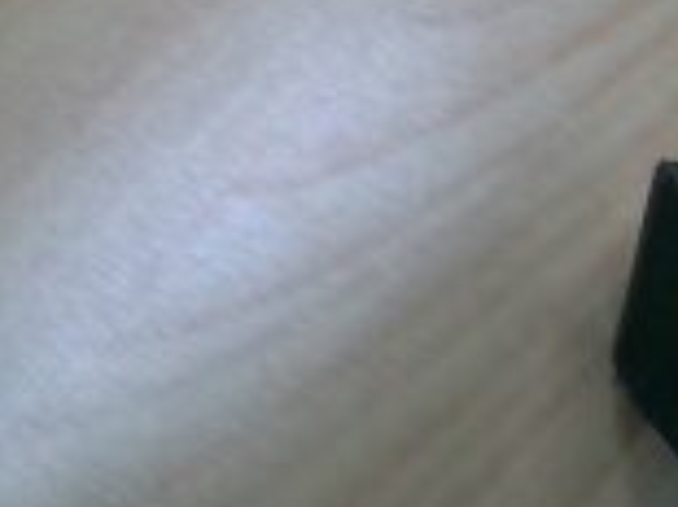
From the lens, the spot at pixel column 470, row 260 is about 109 mm away.
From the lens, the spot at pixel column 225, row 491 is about 95 mm away.
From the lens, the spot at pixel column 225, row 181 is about 106 mm away.
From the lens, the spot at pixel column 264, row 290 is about 103 mm away.
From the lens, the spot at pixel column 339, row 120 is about 111 mm away.
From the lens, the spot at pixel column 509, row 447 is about 103 mm away.
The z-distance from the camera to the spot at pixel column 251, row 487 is 96 mm.
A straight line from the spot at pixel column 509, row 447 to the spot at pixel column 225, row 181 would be 41 mm long.
